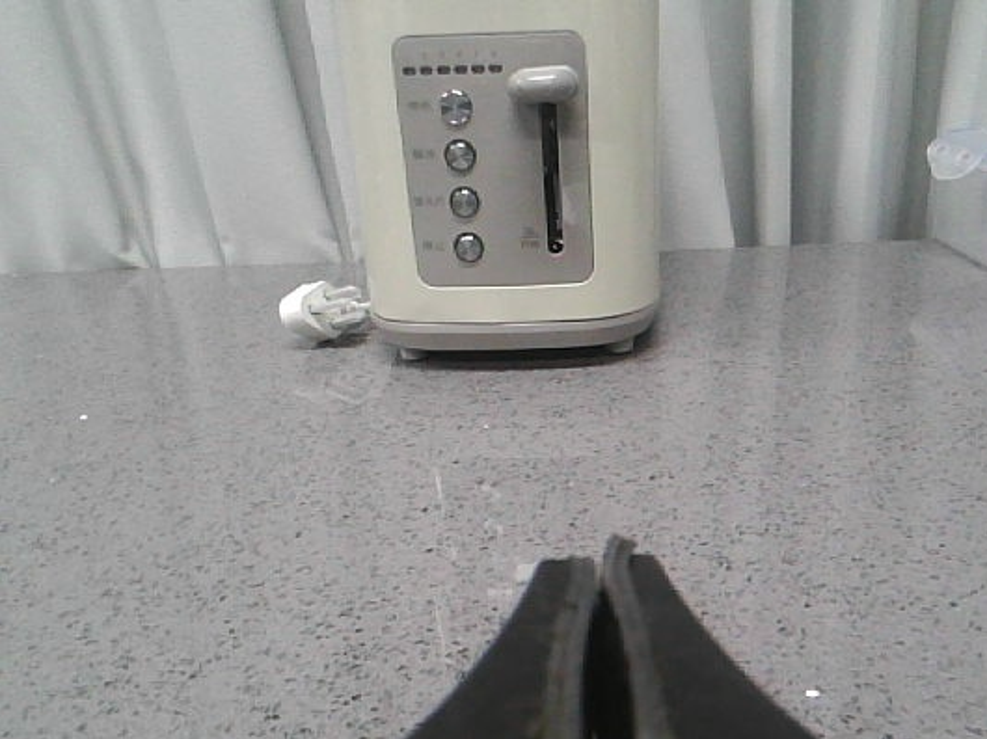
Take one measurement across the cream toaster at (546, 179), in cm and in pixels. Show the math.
Real span ≈ 13.7 cm
Opposite edges: (358, 179), (654, 179)
Span in pixels = 654 − 358 = 296 px
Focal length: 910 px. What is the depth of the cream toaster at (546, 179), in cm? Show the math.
Distance = focal length × real span ÷ span in pixels = 910 × 13.7 ÷ 296 = 42.1 cm
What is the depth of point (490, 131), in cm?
40.2
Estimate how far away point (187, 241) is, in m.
0.681
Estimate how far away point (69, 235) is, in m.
0.681
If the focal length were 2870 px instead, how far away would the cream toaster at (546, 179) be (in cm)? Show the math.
Distance = focal length × real span ÷ span in pixels = 2870 × 13.7 ÷ 296 = 132.8 cm
